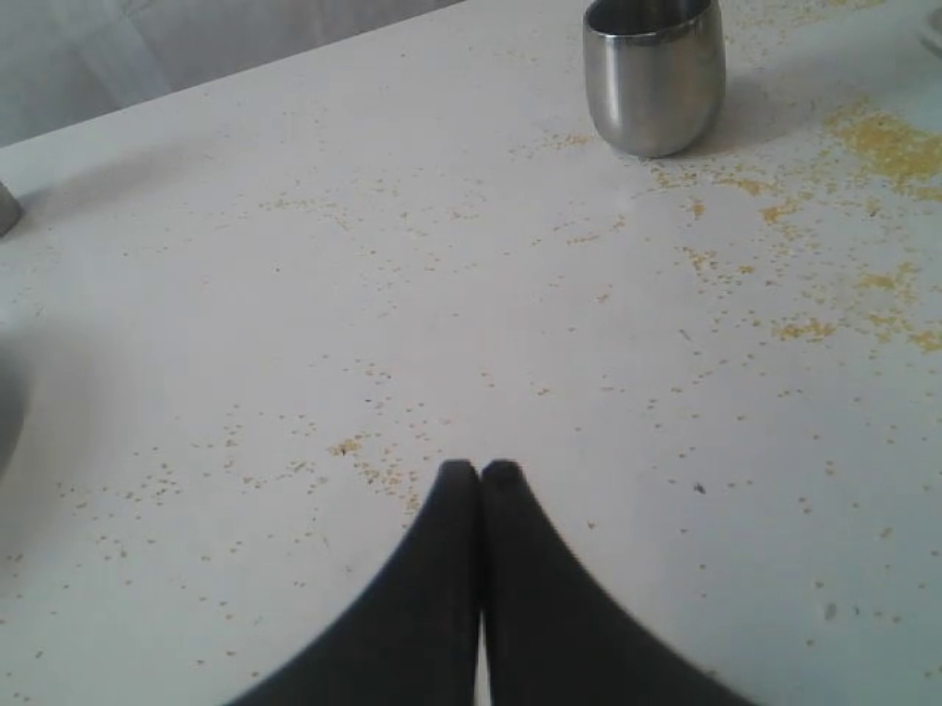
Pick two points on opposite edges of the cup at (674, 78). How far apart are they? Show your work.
True size ≈ 7.1 cm
Edges: (586, 78), (724, 78)
Size in the image = 724 - 586 = 138 px
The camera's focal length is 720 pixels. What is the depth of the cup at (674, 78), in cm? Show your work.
Depth = focal length · true size / size in the image = 720 · 7.1 / 138 = 37.0 cm
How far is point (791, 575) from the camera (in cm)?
22.5
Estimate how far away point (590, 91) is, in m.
0.40
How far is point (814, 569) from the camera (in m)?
0.23
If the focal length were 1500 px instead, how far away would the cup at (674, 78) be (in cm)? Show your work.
Depth = focal length · true size / size in the image = 1500 · 7.1 / 138 = 77.2 cm
